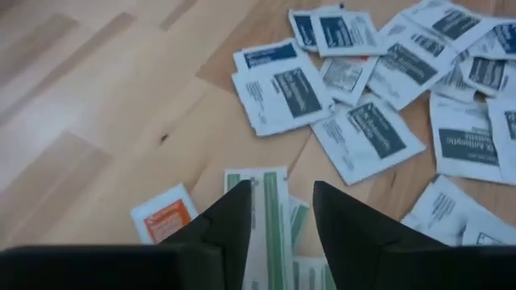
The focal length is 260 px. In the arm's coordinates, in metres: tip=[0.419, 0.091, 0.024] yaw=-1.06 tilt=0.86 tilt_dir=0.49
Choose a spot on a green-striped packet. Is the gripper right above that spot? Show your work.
Green-striped packet: at (266, 213)
Going straight down, the gripper lands at: (276, 211)
Offset right in the picture: about -0.005 m
Offset up in the picture: about -0.001 m
Picture right, in the arm's axes = (cos(yaw), sin(yaw)) = (cos(-1.06), sin(-1.06)) = (0.489, -0.872)
Picture up, in the arm's axes = (-sin(yaw), cos(yaw)) = (0.872, 0.489)
Move = offset right * picture right + offset up * picture up = -0.005 * (0.489, -0.872) + (-0.001) * (0.872, 0.489) = (-0.003, 0.004) m
New position = tip + move = (0.419, 0.091) + (-0.003, 0.004) = (0.416, 0.095) m
Distance to move = sqrt((-0.003)^2 + 0.004^2) = 0.005 m
Lined up (within 0.02 m)? 0.005 < 0.02, so yes
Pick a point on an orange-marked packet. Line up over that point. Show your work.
Orange-marked packet: at (165, 213)
Going straight down, the gripper lands at: (276, 211)
Offset right in the picture: about -0.058 m
Offset up in the picture: about -0.002 m
Picture right, in the arm's axes = (cos(yaw), sin(yaw)) = (cos(-1.06), sin(-1.06)) = (0.489, -0.872)
Picture up, in the arm's axes = (-sin(yaw), cos(yaw)) = (0.872, 0.489)
Move = offset right * picture right + offset up * picture up = -0.058 * (0.489, -0.872) + (-0.002) * (0.872, 0.489) = (-0.030, 0.050) m
New position = tip + move = (0.419, 0.091) + (-0.030, 0.050) = (0.389, 0.141) m
Distance to move = sqrt((-0.030)^2 + 0.050^2) = 0.058 m
Already lined up (within 0.02 m)? 0.058 >= 0.02, so no
